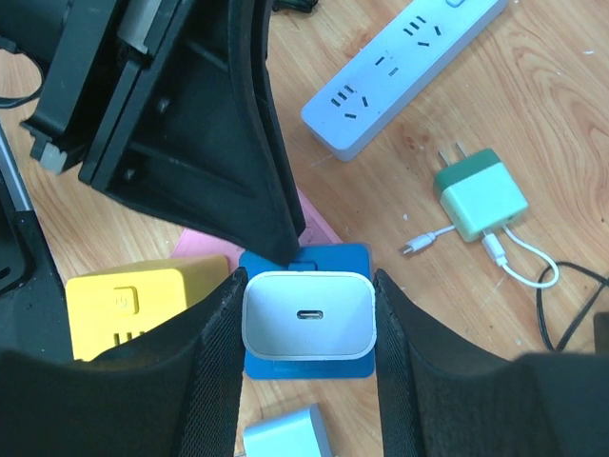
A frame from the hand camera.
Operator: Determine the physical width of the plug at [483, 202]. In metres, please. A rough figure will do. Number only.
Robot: 0.04
